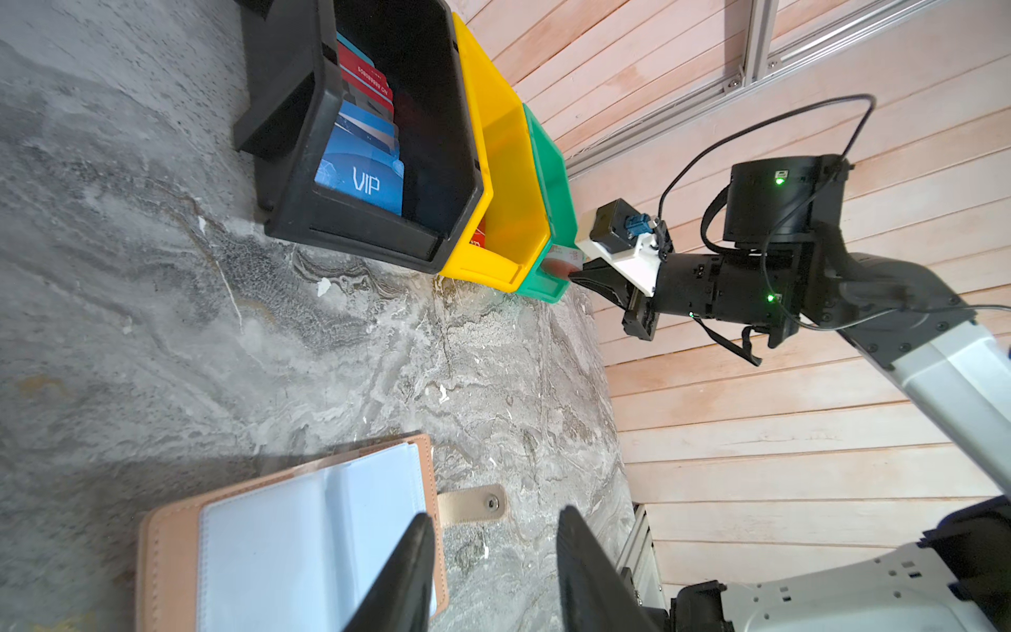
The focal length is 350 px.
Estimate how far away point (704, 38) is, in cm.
60.7
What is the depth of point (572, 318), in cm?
61.3
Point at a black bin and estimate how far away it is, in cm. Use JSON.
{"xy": [402, 31], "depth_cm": 26.8}
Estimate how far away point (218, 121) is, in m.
0.181
